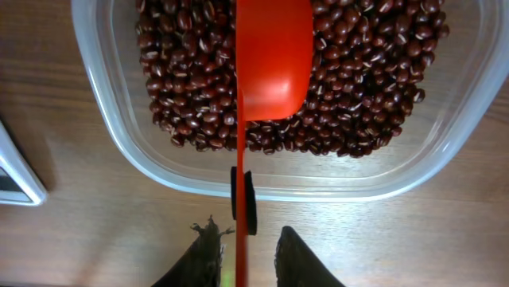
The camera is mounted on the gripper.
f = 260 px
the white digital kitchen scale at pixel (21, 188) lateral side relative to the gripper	Left
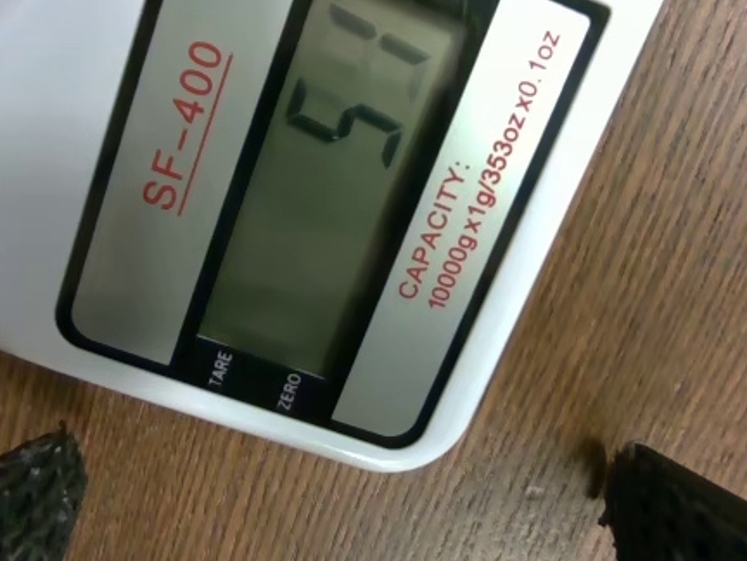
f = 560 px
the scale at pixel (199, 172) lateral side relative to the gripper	Left
